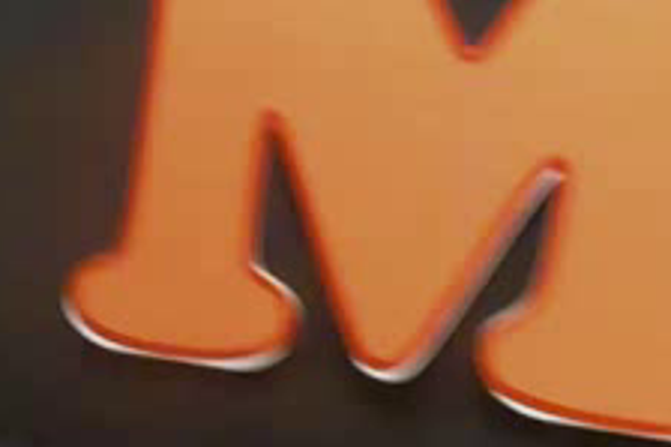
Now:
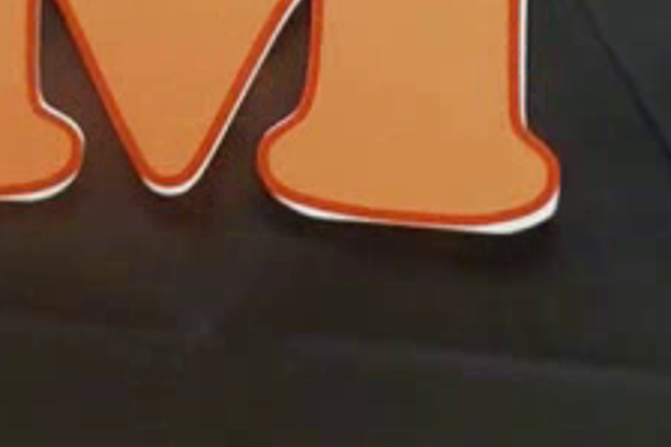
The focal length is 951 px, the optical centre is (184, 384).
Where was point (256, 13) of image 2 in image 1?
[496, 193]
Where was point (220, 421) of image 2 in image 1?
out of view
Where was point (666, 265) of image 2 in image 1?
out of view
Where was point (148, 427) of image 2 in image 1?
out of view
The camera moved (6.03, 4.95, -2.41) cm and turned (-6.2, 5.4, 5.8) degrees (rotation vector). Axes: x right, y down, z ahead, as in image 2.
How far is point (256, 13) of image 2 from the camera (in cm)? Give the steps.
Same point in image 1: (496, 193)
Lens distortion: too large to triangulate
Estimated depth ≈ 45.8 cm
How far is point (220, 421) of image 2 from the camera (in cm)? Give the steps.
Same point in image 1: out of view, so can't triangulate
Estimated depth ≈ 56.1 cm
